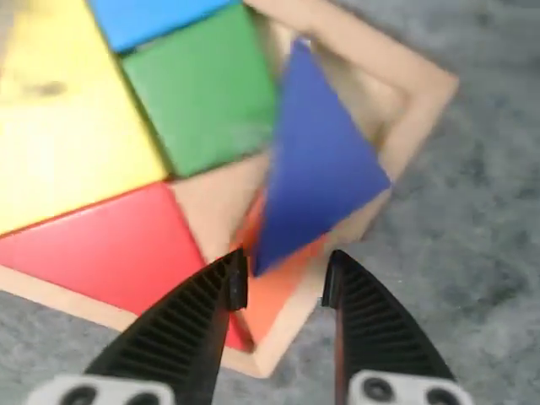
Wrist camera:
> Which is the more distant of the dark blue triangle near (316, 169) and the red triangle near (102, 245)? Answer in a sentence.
That's the red triangle.
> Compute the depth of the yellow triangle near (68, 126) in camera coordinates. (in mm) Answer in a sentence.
I'd estimate 105 millimetres.
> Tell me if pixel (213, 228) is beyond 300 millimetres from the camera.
no
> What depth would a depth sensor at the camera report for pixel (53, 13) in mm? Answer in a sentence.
I'd estimate 95 millimetres.
